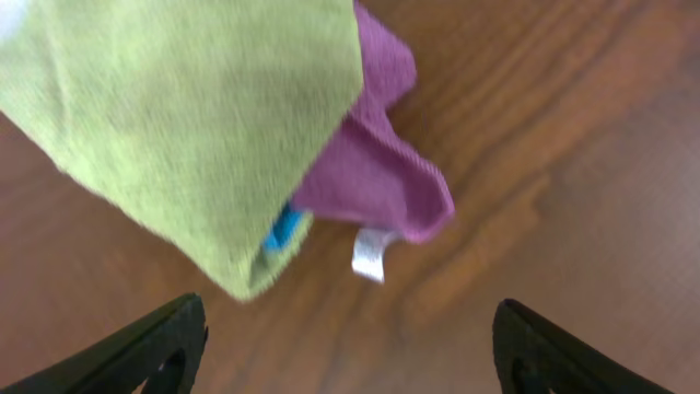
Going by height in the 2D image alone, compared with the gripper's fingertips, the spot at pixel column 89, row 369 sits lower.
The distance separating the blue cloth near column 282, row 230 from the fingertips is 10.2 cm.
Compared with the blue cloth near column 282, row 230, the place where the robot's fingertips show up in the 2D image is lower.
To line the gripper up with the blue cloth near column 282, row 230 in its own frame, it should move 3.5 cm left and 2.5 cm down.
